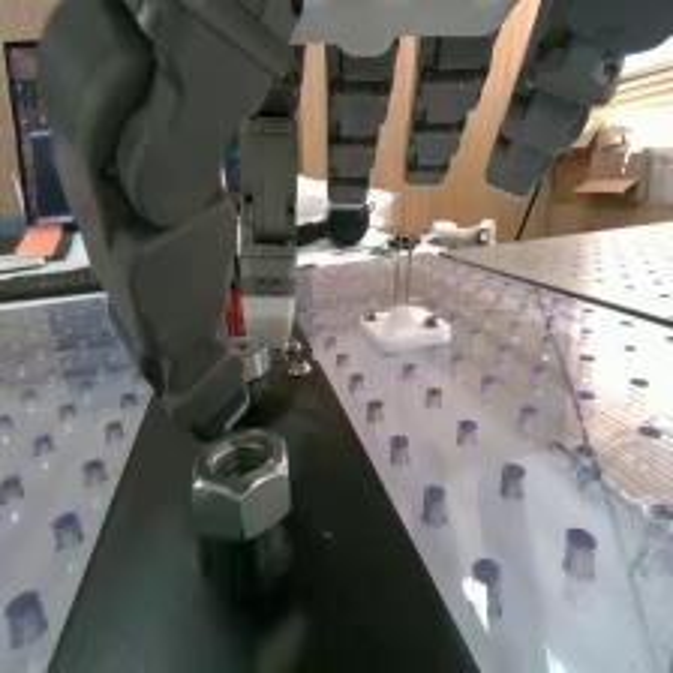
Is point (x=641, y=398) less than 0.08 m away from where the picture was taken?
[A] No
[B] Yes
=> A
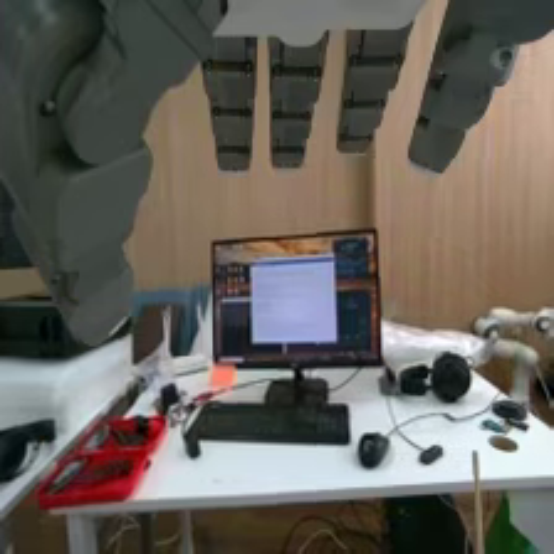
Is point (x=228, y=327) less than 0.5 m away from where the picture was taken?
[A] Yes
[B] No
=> B
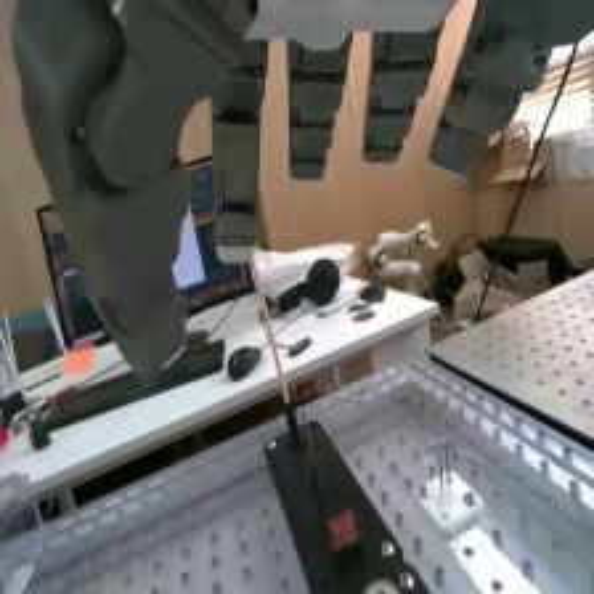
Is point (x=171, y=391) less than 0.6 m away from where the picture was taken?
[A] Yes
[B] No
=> B
